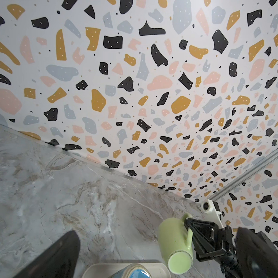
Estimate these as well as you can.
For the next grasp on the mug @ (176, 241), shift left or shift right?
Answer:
right
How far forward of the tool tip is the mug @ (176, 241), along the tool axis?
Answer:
~173 millimeters
